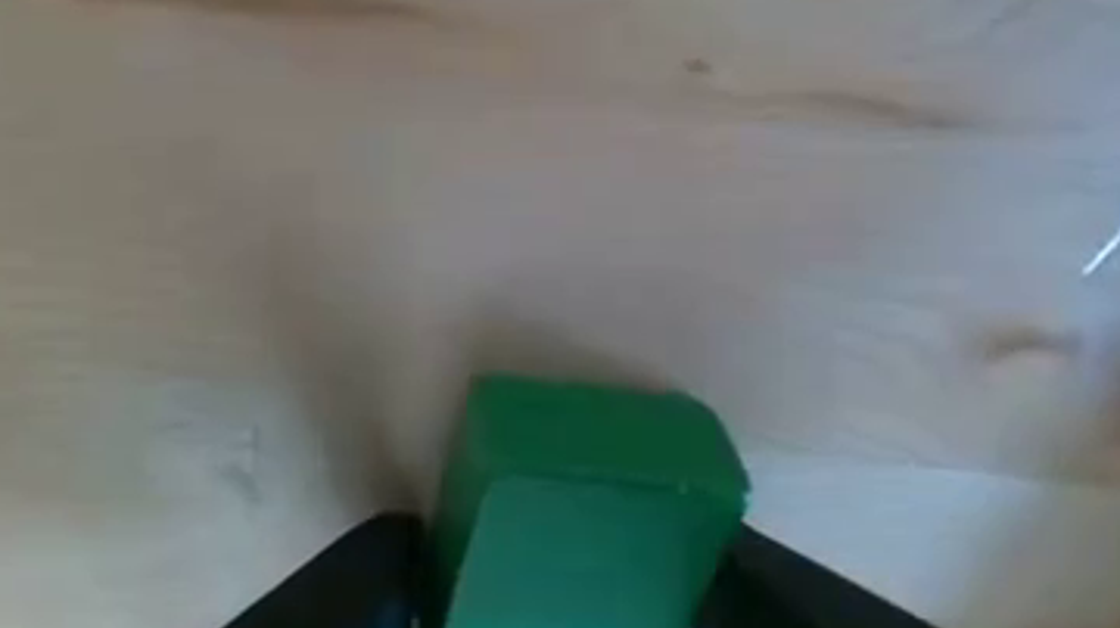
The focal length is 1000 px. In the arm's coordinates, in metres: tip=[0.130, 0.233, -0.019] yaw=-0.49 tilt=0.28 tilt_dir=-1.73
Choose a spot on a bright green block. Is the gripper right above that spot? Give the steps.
Bright green block: at (567, 604)
Going straight down, the gripper lands at: (555, 541)
Error right in the image ≈ -0.001 m
Error up in the image ≈ 0.006 m, after correcting for the viewing angle (in raw pixels, the point is below the landing spot)
Image right, in the arm's axes = (cos(yaw), sin(yaw)) = (cos(-0.49), sin(-0.49)) = (0.882, -0.471)
Image up, in the arm's axes = (-sin(yaw), cos(yaw)) = (0.471, 0.882)
Move = error right * image right + error up * image up = -0.001 * (0.882, -0.471) + 0.006 * (0.471, 0.882) = (0.002, 0.006) m
Target = tip + move = (0.130, 0.233) + (0.002, 0.006) = (0.132, 0.239) m
Length of the move = sqrt(0.002^2 + 0.006^2) = 0.006 m
Lined up (within 0.02 m)? 0.006 < 0.02, so yes
